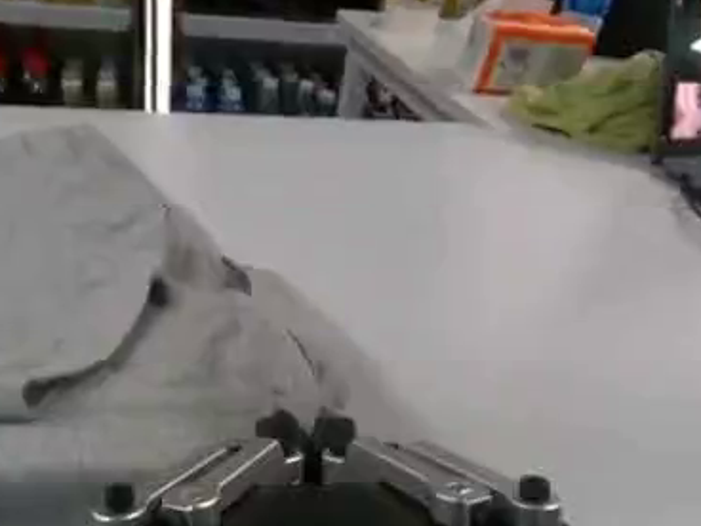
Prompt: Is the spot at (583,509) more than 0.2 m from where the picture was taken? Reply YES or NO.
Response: YES

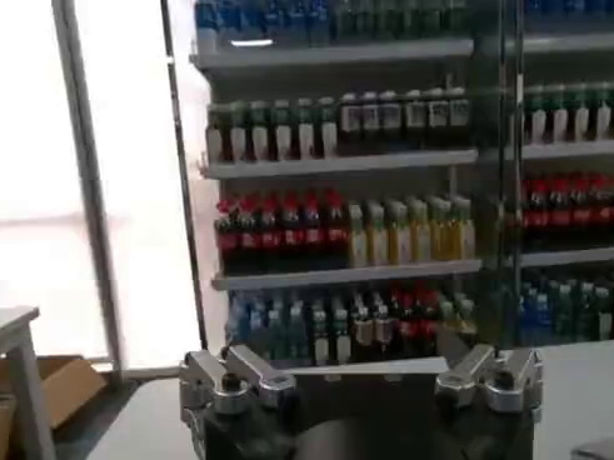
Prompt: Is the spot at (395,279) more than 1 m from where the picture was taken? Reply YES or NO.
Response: YES

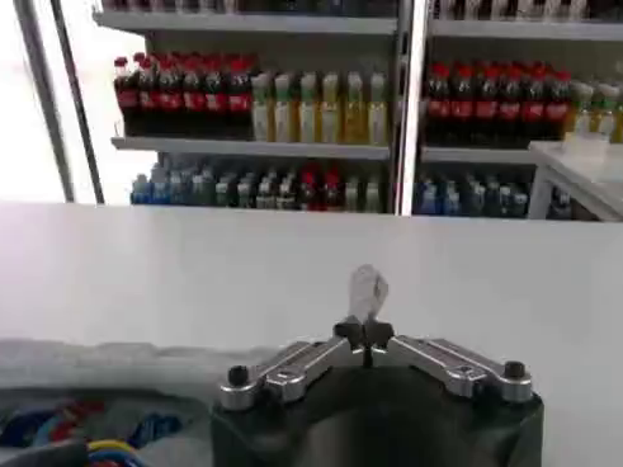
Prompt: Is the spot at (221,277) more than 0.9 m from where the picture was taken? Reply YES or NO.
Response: NO

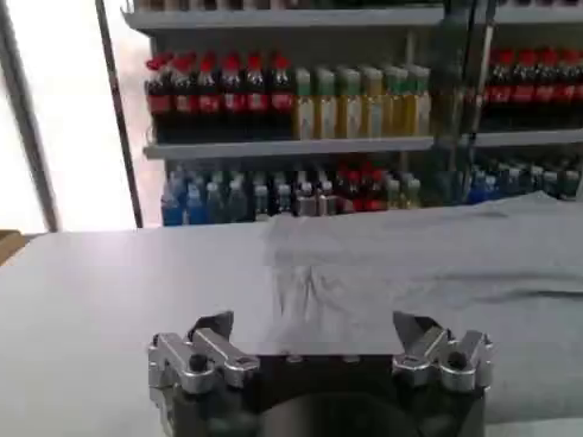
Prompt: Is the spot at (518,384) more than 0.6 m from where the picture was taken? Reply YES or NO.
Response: NO

